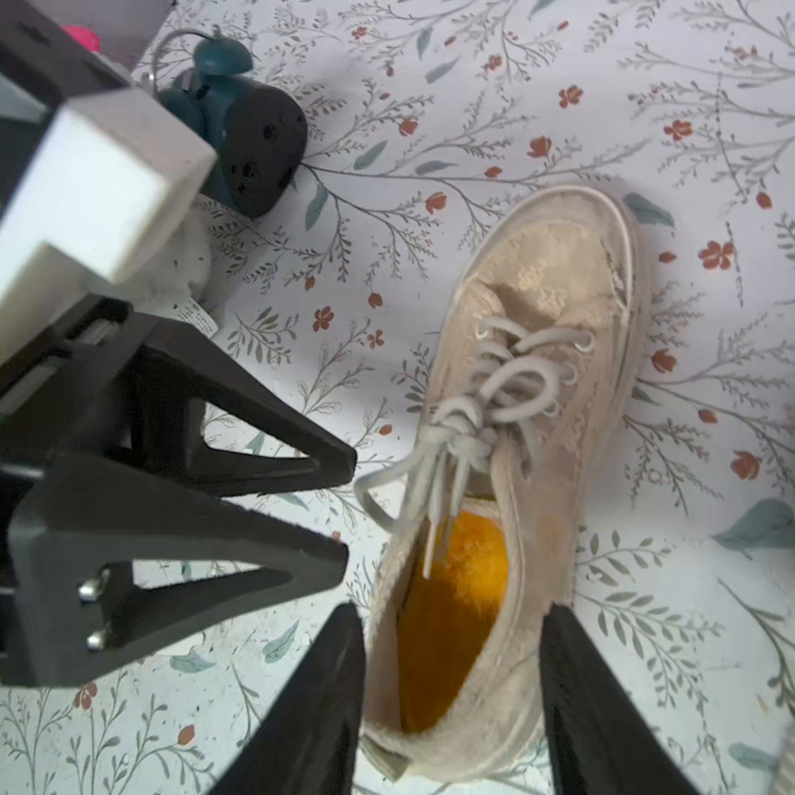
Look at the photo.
Getting the TCP in line with the shoe near (577, 310) takes 0.053 meters right and 0.016 meters up.
Relative to the gripper, the shoelace near (516, 384) is on the right.
In the wrist camera image, the vertical offset of the shoelace near (516, 384) from the gripper's pointing line is 0.003 meters up.
